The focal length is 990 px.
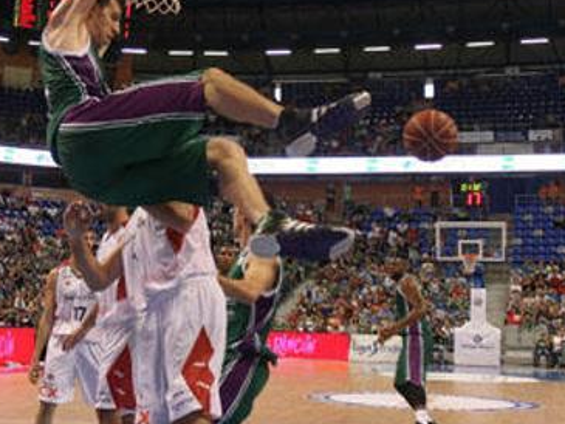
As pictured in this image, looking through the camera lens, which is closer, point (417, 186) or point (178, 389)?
point (178, 389)

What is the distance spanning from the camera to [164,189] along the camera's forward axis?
4.12 m

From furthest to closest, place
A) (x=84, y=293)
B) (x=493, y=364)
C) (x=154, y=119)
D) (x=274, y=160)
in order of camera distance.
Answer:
(x=274, y=160) → (x=493, y=364) → (x=84, y=293) → (x=154, y=119)

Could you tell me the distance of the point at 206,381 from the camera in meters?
4.36

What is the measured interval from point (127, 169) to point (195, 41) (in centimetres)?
3899

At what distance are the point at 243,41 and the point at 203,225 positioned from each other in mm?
37200

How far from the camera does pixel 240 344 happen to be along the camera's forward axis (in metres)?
6.29

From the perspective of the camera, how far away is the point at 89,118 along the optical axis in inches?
154

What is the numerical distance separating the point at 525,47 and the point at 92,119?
142ft

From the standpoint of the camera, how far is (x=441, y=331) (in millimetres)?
30905

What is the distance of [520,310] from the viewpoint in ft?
109

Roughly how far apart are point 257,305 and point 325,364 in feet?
70.8

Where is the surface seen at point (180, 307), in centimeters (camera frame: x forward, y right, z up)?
(443, -46, -43)

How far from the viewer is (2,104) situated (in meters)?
41.1

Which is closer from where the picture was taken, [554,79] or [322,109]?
[322,109]

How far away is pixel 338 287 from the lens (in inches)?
1370

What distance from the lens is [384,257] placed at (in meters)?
38.3

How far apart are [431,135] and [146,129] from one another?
17.4 feet

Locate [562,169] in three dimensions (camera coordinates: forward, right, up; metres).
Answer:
(40.13, 10.63, 1.66)

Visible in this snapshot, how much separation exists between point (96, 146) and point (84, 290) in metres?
4.44

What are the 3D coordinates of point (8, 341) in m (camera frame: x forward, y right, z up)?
(23.05, -6.50, -3.10)

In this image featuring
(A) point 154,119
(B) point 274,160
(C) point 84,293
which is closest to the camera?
(A) point 154,119
